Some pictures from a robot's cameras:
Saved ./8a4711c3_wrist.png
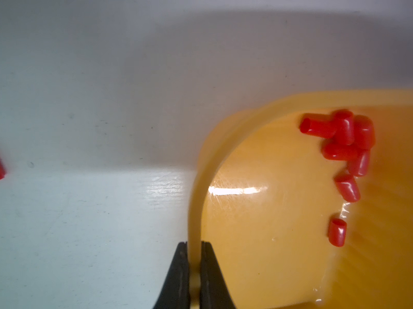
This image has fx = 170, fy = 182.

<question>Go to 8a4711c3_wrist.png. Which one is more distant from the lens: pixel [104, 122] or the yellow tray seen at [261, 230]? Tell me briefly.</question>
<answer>The more distant is the yellow tray seen at [261, 230].</answer>
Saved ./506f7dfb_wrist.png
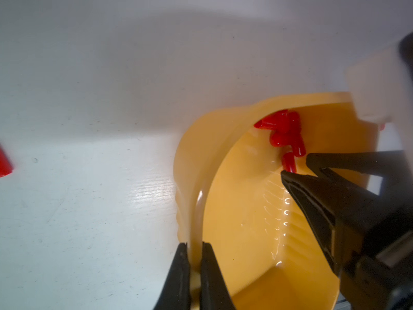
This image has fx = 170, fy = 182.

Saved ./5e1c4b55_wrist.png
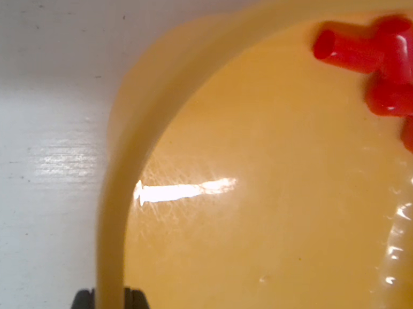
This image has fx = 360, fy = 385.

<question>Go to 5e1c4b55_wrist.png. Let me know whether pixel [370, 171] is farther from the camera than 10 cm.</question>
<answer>yep</answer>
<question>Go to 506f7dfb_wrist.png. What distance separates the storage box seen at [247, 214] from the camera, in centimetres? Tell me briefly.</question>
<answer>The depth is 20.5 cm.</answer>
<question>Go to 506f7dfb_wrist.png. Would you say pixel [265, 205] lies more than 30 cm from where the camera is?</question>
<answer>nope</answer>
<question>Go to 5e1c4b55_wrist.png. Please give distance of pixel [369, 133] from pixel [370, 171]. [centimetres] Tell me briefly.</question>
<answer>roughly 1.8 cm</answer>
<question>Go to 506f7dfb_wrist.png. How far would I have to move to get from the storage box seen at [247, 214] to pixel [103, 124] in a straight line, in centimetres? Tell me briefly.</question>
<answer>Straight line: 17.3 cm.</answer>
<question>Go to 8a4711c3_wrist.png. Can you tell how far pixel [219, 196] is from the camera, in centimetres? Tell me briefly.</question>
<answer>Pixel [219, 196] sits about 14.1 cm away.</answer>
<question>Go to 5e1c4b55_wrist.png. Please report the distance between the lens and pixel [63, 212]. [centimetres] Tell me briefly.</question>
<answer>Maybe 15.1 cm.</answer>
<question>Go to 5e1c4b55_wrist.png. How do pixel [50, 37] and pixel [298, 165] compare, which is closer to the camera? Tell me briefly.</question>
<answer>That's pixel [50, 37].</answer>
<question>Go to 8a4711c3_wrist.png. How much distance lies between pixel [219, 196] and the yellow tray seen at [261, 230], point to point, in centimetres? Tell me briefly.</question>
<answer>Estimated: 5.3 cm.</answer>
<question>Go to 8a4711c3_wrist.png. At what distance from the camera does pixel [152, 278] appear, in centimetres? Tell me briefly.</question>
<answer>That's 16.3 cm.</answer>
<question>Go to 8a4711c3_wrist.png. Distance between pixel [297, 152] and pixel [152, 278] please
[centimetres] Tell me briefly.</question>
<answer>Best guess: 16.7 cm.</answer>
